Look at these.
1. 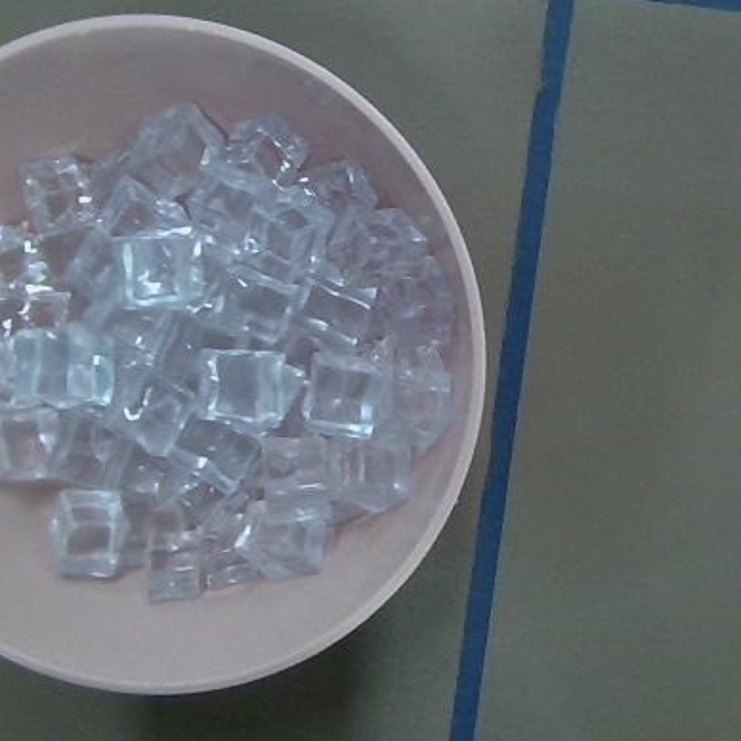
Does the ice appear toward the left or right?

left

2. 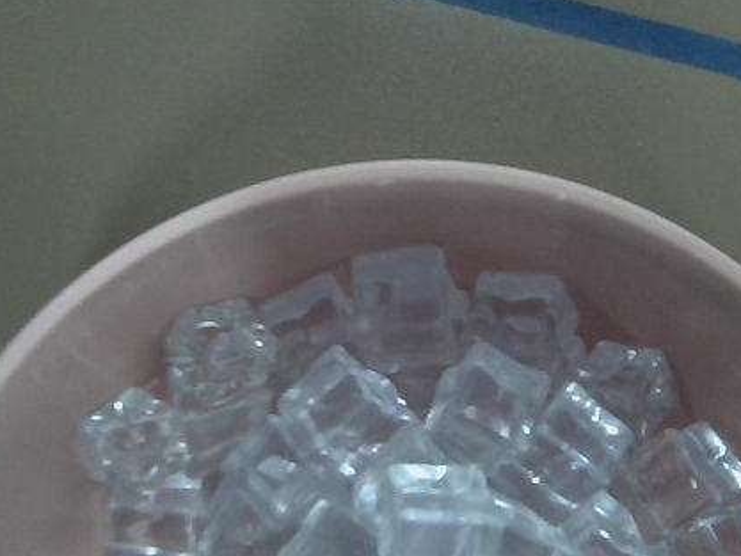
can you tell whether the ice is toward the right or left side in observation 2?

left

